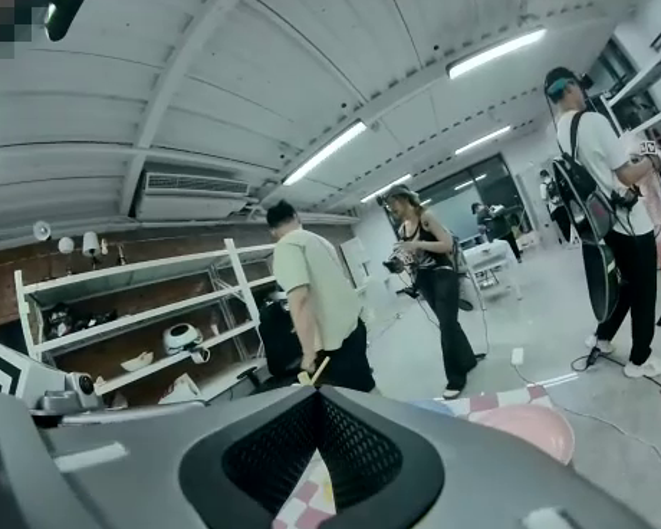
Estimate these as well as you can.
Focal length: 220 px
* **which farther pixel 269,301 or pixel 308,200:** pixel 308,200
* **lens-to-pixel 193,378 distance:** 1.94 metres
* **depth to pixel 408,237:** 1.59 metres
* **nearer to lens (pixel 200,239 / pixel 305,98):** pixel 305,98
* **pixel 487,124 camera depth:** 3.19 metres
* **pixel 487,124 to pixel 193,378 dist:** 6.00 metres
